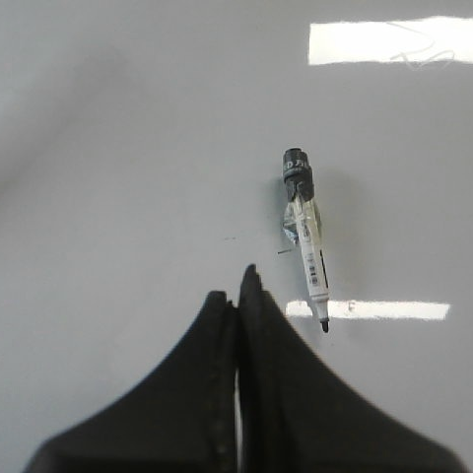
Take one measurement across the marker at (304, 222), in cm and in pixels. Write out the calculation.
Actual size ≈ 13.2 cm
Endpoints: (293, 148), (319, 320)
Apparent size = √((319 − 293)² + (320 − 148)²) = 174 px
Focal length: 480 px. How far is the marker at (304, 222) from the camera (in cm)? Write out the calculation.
Distance from the camera = focal length × actual size / apparent size = 480 × 13.2 / 174 = 36.4 cm
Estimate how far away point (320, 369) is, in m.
0.085
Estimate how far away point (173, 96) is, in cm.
41.9
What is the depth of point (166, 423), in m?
0.064
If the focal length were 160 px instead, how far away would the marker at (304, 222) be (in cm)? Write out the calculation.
Distance from the camera = focal length × actual size / apparent size = 160 × 13.2 / 174 = 12.1 cm
